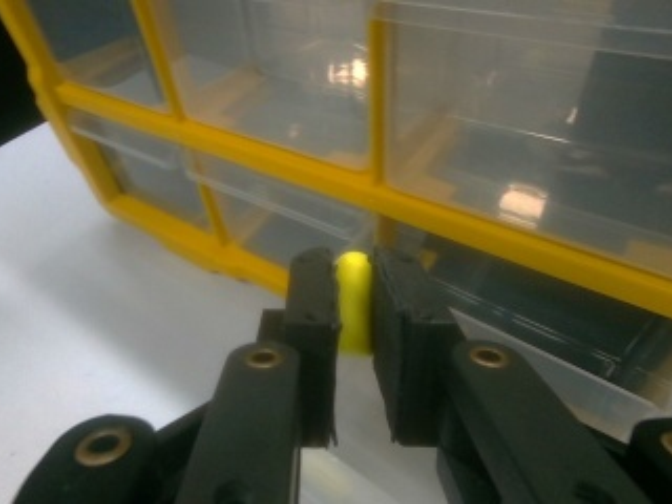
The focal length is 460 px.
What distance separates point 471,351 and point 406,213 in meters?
0.121

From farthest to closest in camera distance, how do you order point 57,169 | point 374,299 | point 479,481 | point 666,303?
point 57,169 > point 666,303 > point 374,299 > point 479,481

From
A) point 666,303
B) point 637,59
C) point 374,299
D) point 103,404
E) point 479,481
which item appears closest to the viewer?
point 479,481

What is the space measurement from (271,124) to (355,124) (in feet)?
0.154

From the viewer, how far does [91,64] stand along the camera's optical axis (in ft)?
0.867

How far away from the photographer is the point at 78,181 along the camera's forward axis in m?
0.418

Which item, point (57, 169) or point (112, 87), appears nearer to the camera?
point (112, 87)

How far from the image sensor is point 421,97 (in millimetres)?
158

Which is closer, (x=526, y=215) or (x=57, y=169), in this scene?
(x=526, y=215)

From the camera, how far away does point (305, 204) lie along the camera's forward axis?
21.9 cm

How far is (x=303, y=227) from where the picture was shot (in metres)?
0.254

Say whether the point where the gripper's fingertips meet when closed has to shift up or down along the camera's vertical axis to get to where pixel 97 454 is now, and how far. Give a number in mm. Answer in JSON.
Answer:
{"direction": "down", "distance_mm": 18}

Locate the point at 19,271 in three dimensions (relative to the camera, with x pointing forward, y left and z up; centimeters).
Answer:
(34.3, 24.8, -1.6)

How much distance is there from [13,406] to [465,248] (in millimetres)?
275

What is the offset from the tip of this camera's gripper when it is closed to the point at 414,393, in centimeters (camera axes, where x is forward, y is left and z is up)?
(-3.9, -1.0, -1.6)

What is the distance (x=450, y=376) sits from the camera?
6.9 cm

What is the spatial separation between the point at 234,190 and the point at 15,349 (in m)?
0.196

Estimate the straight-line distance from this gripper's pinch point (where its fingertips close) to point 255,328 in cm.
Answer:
19.1

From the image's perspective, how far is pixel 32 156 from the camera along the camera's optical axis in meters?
0.455

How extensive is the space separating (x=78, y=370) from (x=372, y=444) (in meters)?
0.188

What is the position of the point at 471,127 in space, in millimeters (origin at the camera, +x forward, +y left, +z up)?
(154, -45, 42)

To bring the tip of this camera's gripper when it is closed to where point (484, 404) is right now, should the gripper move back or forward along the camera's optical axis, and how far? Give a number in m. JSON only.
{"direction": "back", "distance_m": 0.054}

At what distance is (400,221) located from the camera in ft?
0.659

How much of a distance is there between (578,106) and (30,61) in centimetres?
31.6

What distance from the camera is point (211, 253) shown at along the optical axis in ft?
1.016

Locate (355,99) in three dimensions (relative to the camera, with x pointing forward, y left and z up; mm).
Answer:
(175, -7, 58)

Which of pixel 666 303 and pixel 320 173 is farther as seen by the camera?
pixel 320 173
